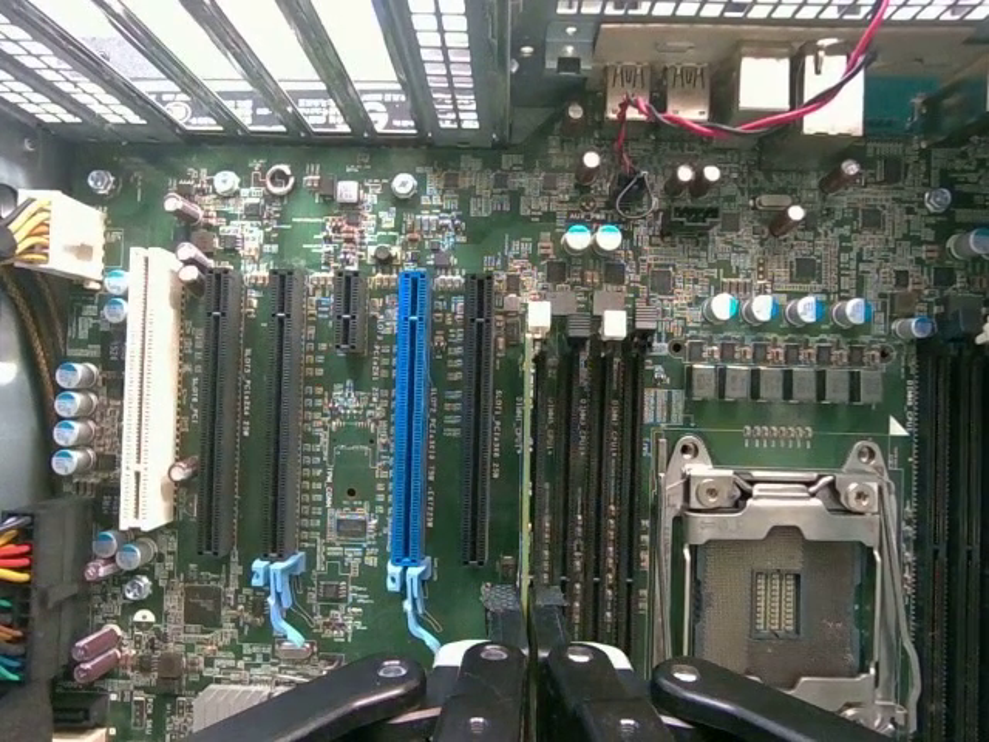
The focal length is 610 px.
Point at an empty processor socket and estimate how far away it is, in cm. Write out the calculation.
Pixel: (773, 594)
Opposite edges: (700, 604), (853, 610)
Apparent span = √((853 − 700)² + (610 − 604)²) = 153 px
Actual span ≈ 4.8 cm
Distance = focal length × actual span / apparent span = 610 × 4.8 / 153 = 19.1 cm
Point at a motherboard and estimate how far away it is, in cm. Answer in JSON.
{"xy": [357, 512], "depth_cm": 19.5}
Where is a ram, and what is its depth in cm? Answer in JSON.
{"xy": [533, 466], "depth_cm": 19.2}
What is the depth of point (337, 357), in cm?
19.7
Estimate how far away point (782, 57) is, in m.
0.167
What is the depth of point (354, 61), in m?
0.151
